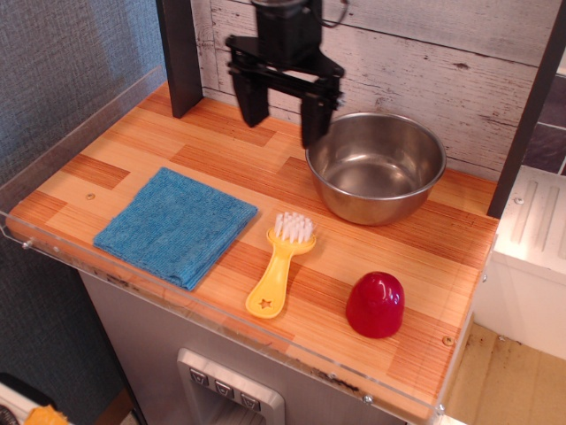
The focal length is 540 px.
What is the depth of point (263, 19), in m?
0.366
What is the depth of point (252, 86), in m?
0.421
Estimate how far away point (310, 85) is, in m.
0.392
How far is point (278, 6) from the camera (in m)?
0.346
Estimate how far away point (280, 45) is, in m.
0.371
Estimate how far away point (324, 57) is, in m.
0.385
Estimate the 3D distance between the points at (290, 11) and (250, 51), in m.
0.052
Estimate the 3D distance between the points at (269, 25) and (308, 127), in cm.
7.7
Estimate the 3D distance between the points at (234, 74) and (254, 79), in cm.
1.5
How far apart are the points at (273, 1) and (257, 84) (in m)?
0.087
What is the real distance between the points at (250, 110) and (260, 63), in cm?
3.7
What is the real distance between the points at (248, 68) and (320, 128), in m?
0.073
